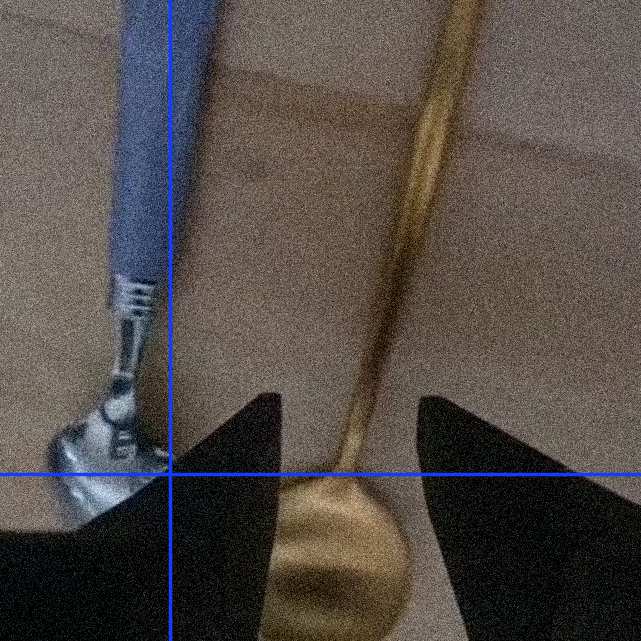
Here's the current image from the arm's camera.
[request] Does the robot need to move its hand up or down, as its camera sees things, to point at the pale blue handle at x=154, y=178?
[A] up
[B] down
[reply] A
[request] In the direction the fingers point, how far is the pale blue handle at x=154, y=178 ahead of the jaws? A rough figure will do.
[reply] 19 millimeters
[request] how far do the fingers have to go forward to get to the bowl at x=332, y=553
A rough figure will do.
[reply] 12 millimeters
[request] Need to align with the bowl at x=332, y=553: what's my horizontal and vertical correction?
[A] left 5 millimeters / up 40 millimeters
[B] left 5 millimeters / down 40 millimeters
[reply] B
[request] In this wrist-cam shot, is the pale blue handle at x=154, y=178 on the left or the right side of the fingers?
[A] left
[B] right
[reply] A
